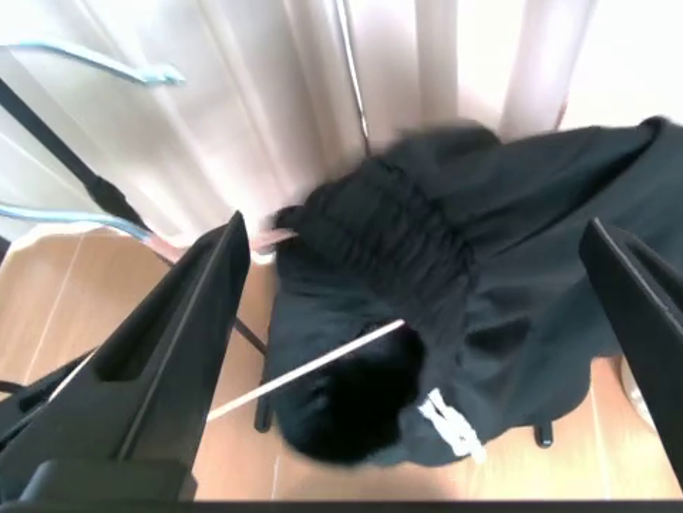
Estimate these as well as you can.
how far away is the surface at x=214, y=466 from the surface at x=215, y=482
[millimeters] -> 38 mm
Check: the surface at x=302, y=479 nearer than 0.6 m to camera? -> No
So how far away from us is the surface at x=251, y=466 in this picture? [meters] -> 1.168 m
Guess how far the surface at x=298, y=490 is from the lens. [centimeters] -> 111.6 cm
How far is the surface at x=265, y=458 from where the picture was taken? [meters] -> 1.174 m
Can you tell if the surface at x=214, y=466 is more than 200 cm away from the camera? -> No
